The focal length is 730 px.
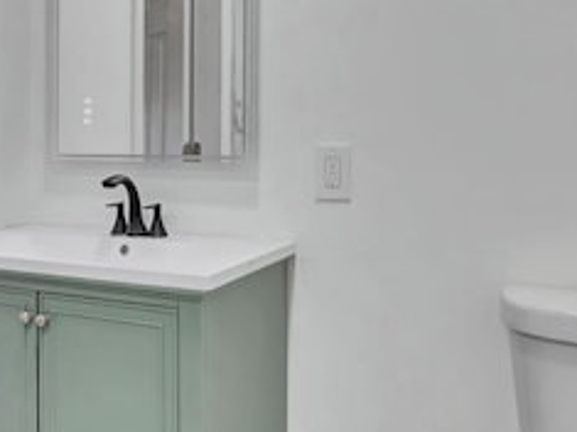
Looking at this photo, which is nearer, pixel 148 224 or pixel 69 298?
pixel 69 298

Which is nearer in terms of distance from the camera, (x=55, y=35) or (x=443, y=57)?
(x=443, y=57)

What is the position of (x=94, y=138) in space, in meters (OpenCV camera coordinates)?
(-0.51, -0.20, 1.85)

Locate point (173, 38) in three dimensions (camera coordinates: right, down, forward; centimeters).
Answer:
(-29, -44, 176)

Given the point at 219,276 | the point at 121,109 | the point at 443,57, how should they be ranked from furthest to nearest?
the point at 121,109
the point at 443,57
the point at 219,276

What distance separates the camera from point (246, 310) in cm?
149

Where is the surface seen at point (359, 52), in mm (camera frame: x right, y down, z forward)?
(144, -354, 1589)

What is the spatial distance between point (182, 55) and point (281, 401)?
84 centimetres

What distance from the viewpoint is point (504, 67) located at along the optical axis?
1504 millimetres

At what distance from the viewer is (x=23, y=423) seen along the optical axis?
1443 mm

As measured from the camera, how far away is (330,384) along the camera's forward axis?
1678 mm

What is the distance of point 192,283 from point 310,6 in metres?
0.72

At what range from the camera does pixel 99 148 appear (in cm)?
184

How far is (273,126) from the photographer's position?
167 centimetres

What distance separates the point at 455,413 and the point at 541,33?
770 mm

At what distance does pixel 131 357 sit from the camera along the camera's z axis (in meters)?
1.36

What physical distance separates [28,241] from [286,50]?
0.76 meters

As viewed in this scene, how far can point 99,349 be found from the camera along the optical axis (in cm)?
138

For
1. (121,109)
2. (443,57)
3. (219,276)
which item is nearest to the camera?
(219,276)

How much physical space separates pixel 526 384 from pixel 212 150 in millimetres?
805

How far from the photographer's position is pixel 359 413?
166cm

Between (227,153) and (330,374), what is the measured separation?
0.54 m

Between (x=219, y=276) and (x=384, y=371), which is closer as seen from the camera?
(x=219, y=276)
